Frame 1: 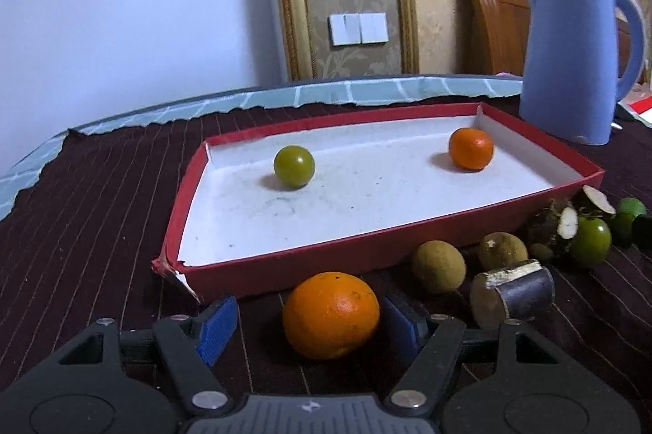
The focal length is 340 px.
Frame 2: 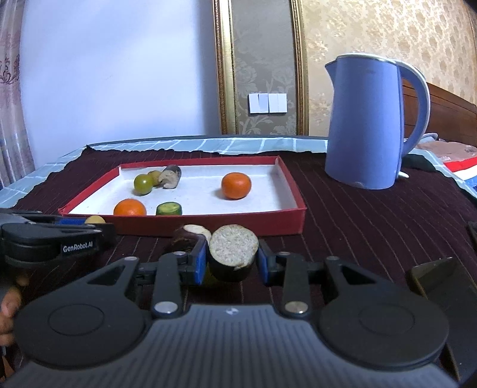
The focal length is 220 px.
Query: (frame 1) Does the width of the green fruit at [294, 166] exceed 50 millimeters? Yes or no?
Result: No
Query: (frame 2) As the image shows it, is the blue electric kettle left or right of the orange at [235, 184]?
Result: Right
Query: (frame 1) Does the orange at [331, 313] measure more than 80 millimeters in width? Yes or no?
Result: No
